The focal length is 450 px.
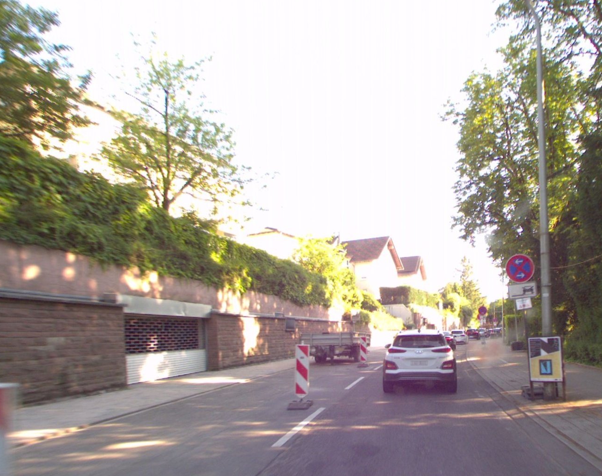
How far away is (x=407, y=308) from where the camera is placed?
59247mm

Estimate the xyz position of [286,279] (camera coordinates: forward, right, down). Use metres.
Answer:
(27.79, -0.69, 2.52)

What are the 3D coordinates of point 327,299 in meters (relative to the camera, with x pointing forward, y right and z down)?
(35.13, 2.23, 4.75)

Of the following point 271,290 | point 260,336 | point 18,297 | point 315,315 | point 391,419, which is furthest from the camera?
point 315,315

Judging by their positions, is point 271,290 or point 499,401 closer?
point 499,401

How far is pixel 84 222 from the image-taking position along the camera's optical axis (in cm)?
1392

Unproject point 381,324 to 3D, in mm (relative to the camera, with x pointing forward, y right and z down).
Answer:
(46793, 8696, 9039)

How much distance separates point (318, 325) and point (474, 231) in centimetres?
1225

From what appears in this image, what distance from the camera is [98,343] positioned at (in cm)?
1236

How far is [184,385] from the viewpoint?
1343 centimetres

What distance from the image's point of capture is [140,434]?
689 centimetres

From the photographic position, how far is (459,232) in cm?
2830

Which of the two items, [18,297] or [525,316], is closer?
[18,297]

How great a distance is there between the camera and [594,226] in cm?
1121

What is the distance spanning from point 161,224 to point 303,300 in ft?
47.2

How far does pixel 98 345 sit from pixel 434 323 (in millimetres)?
60711

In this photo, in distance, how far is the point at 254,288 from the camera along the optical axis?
23.9 m

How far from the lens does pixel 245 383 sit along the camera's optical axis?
44.9ft

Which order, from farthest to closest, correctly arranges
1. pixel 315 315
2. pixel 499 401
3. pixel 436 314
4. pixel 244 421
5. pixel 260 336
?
1. pixel 436 314
2. pixel 315 315
3. pixel 260 336
4. pixel 499 401
5. pixel 244 421

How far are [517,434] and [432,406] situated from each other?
2675mm

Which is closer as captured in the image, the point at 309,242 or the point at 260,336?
the point at 260,336

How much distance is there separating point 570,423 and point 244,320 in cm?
1658

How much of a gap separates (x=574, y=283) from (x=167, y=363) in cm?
1441
